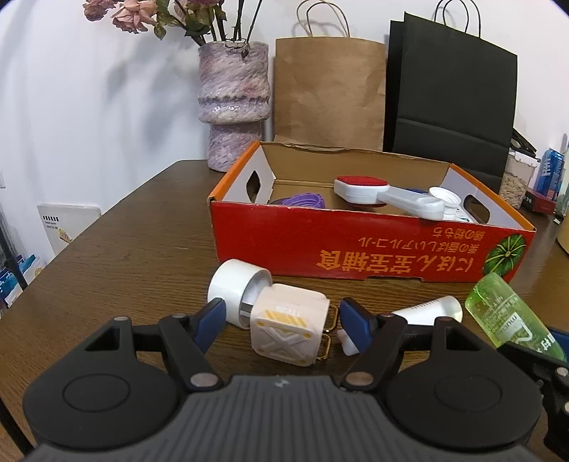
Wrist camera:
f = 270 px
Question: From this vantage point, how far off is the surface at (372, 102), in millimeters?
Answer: about 410 mm

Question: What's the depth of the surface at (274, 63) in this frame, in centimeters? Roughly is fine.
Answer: about 45 cm

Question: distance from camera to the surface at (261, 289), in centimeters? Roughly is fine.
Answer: about 17 cm

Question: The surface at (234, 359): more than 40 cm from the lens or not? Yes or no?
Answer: no

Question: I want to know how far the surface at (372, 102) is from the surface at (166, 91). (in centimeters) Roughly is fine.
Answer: about 45 cm

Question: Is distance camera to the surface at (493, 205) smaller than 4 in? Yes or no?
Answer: no

